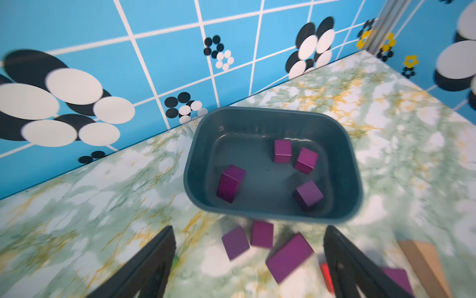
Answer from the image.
side shift to align with the long purple brick at (296, 250) (mm) = right by 69
Up/down (gripper camera) from the gripper's centerline to the long purple brick at (296, 250) = down
fingertip advance needed to reach the long purple brick at (296, 250) (mm) = 77
